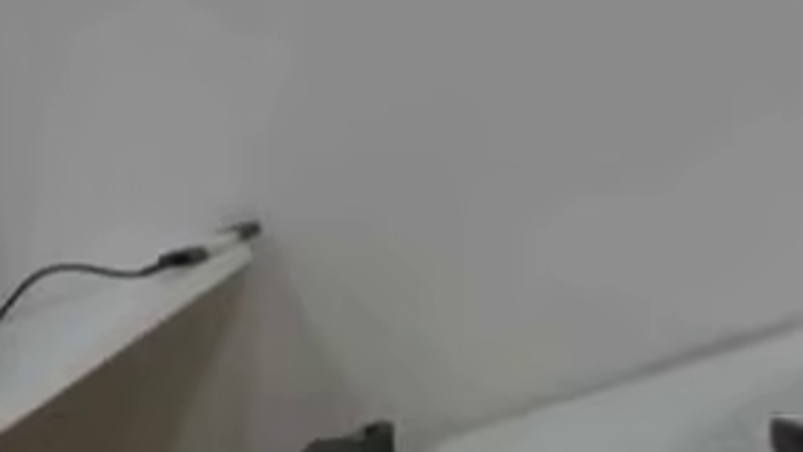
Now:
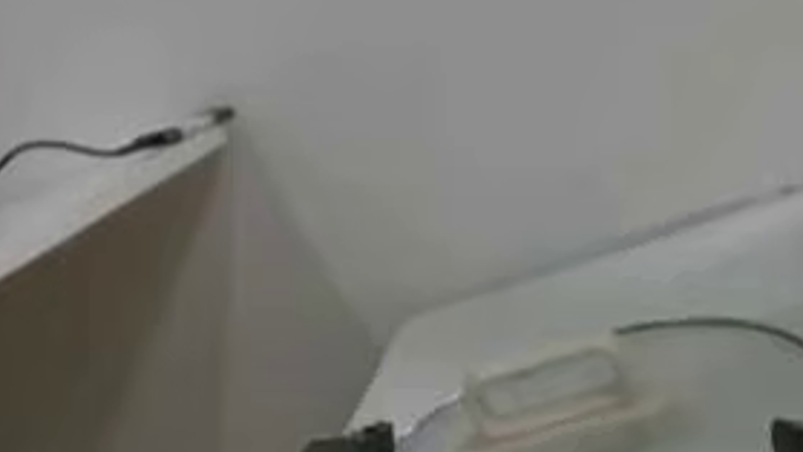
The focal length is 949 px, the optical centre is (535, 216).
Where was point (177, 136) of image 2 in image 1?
[201, 255]
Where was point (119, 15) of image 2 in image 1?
[148, 130]
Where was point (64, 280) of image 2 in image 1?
[84, 395]
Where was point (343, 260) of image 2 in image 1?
[369, 378]
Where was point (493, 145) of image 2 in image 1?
[524, 262]
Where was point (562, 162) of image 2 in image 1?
[595, 280]
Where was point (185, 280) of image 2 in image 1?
[207, 397]
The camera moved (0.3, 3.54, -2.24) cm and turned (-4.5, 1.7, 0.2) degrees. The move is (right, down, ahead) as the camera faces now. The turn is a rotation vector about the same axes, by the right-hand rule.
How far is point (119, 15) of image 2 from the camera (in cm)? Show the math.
Same point in image 1: (148, 130)
Lens distortion: small
Without the rotation = (148, 130) rotated by (4.5, -1.7, -0.2) degrees = (110, 54)
Parallax in y = 54 - 15 = 39 px
Pixels from centre = 54 - 216 = -162 px
Depth = (focal length * move down - pixels from centre * move ahead) / parallax = (949 * 3.54 - (-162) * (-2.24)) / 39 = (3359.46 - 362.88) / 39 = 2996.58 / 39 = 76.8 cm
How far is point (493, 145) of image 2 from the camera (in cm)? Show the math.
Same point in image 1: (524, 262)
Lens distortion: small
Without the rotation = (524, 262) rotated by (4.5, -1.7, -0.2) degrees = (496, 188)
Parallax in y = 188 - 145 = 43 px
Pixels from centre = 188 - 216 = -28 px
Depth = (focal length * move down - pixels from centre * move ahead) / parallax = (949 * 3.54 - (-28) * (-2.24)) / 43 = (3359.46 - 62.72) / 43 = 3296.74 / 43 = 76.7 cm
